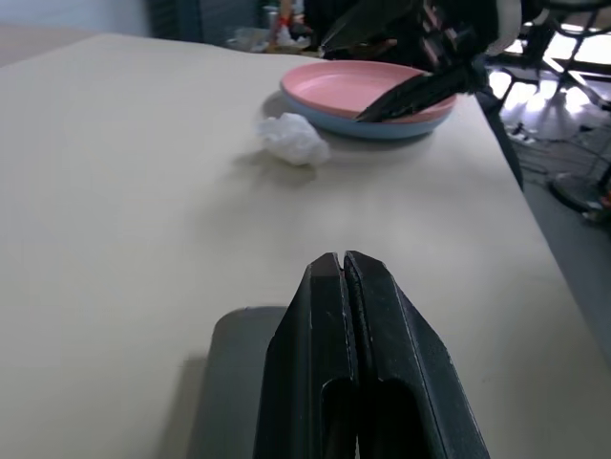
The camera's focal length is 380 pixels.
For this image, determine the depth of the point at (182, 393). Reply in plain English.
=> That's 153 millimeters.
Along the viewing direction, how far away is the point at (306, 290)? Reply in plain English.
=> The depth is 75 millimeters.
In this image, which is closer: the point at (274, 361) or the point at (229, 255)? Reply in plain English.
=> The point at (274, 361) is closer.
